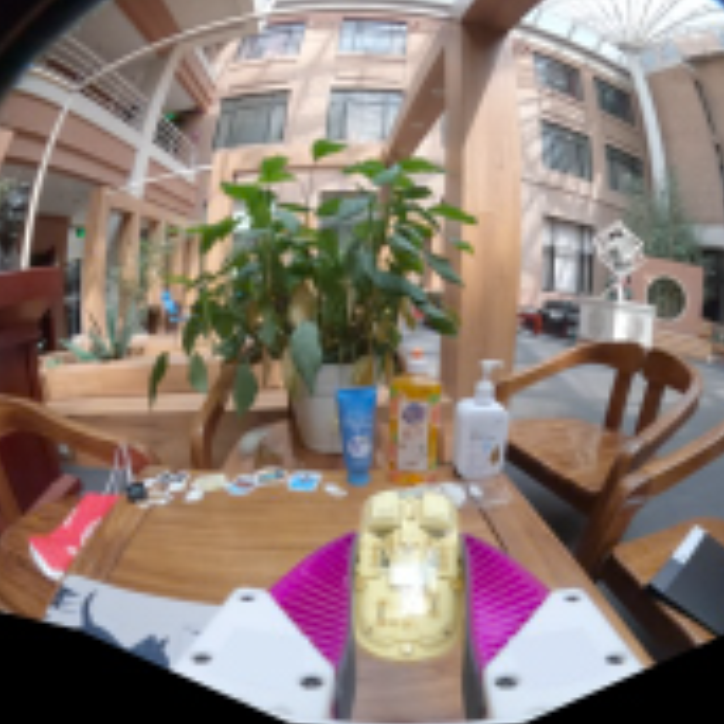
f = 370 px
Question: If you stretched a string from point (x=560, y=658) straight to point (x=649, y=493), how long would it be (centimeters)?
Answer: ~76.4 cm

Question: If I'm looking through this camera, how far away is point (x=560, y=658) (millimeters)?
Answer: ~56 mm

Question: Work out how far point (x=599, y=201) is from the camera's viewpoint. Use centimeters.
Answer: ~635.1 cm

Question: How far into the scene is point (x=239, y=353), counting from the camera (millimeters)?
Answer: ~1054 mm

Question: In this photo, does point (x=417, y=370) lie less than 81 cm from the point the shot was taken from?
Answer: yes

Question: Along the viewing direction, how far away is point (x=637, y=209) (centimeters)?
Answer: ~557.2 cm

